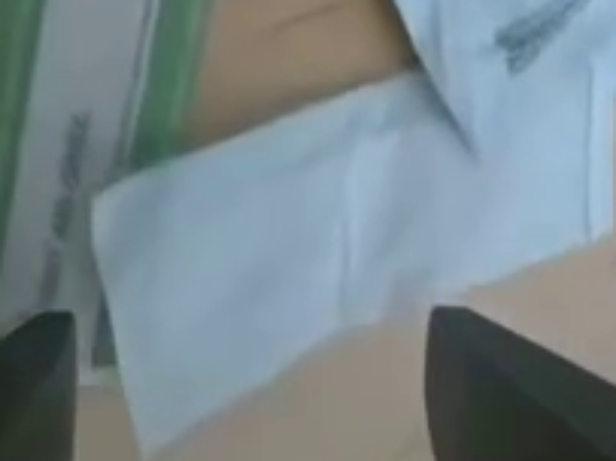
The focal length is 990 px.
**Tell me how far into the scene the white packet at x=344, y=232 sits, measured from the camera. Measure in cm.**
Its depth is about 12.6 cm.

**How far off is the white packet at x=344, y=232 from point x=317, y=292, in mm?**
About 8 mm apart.

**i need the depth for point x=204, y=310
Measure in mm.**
Looks like 117 mm.

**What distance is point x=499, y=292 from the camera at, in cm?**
The camera is 15.5 cm from point x=499, y=292.

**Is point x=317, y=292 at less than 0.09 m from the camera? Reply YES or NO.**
NO

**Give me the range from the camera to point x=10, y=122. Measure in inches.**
Somewhere near 3.9 in.

